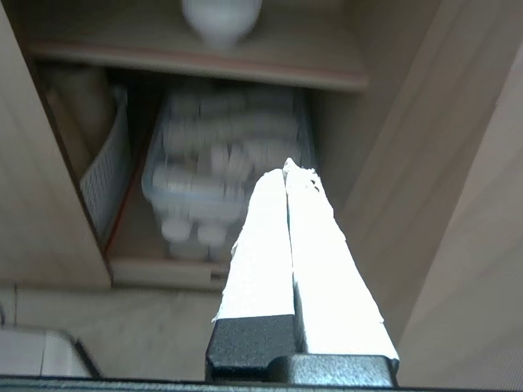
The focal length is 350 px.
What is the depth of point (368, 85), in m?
0.486
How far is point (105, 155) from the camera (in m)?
0.663
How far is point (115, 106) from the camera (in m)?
0.754
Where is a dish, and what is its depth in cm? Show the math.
Location: (222, 16)
Opposite edges: (189, 25), (254, 25)
Size in the image = 254 - 189 = 65 px
True size ≈ 8.9 cm
Distance from the camera = focal length · true size / size in the image = 350 · 8.9 / 65 = 47.9 cm
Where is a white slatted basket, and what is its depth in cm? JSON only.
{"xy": [104, 174], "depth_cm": 68.4}
